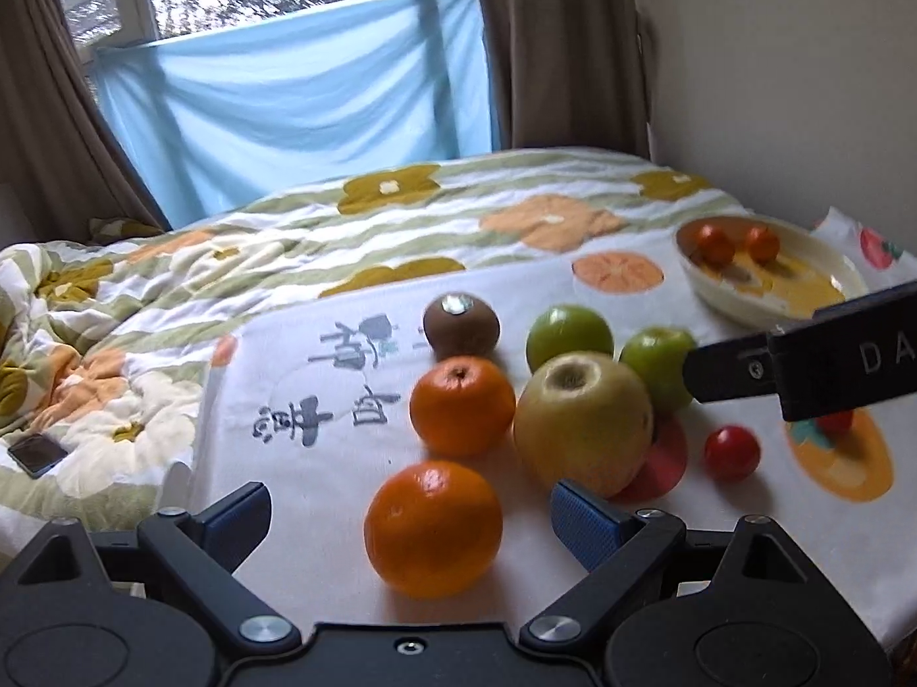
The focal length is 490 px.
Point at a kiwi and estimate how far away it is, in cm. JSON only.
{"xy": [460, 322], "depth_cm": 31.5}
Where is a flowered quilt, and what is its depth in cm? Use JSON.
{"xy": [87, 346], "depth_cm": 86.0}
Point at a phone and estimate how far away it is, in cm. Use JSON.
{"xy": [36, 453], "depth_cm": 61.7}
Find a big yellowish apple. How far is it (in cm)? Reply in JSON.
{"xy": [584, 412], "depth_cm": 20.7}
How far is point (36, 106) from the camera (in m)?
1.057
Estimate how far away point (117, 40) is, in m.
1.115
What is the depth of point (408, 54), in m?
1.353
